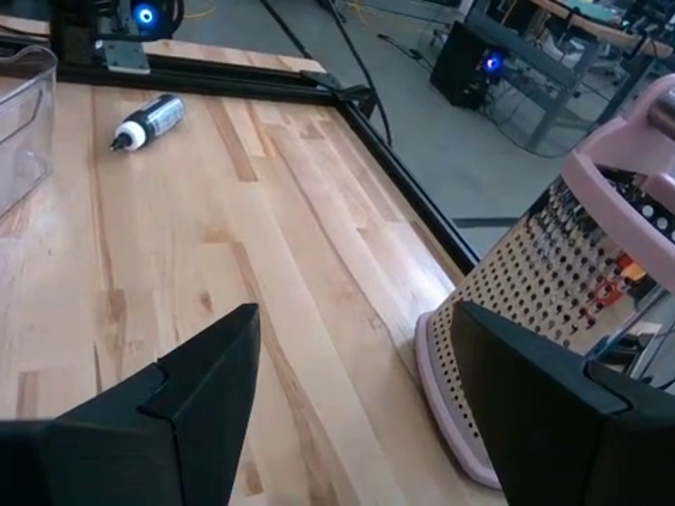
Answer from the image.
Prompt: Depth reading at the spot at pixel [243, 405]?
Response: 9 cm.

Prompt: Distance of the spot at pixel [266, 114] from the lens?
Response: 64 cm.

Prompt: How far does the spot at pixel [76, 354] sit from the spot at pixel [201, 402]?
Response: 29 cm.

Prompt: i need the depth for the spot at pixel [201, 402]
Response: 7 cm.

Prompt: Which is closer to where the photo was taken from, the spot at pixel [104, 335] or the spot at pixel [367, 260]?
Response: The spot at pixel [104, 335].

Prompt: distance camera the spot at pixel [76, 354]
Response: 30 cm.

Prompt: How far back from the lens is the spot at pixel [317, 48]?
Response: 338 cm.

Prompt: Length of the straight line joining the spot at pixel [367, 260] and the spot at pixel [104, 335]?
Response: 25 cm.

